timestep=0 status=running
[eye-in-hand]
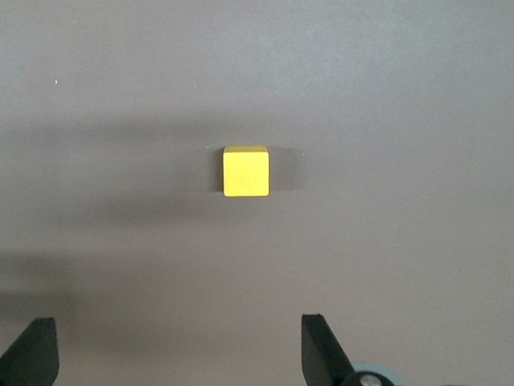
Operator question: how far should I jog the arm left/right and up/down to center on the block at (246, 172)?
Right: 58 mm, up: 23 mm
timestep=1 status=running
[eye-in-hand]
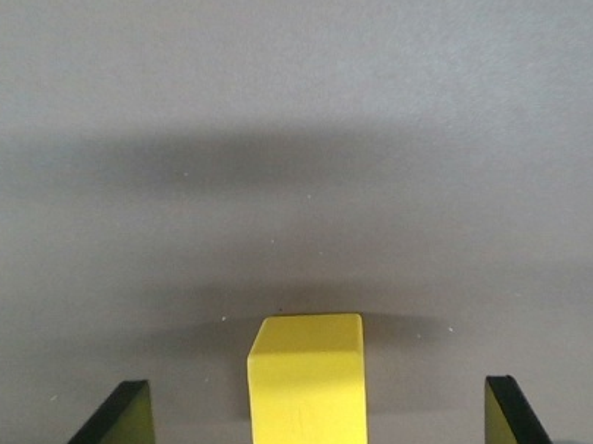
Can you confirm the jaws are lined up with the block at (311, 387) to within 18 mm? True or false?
False
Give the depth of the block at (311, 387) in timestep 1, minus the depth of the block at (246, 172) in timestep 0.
-216 mm
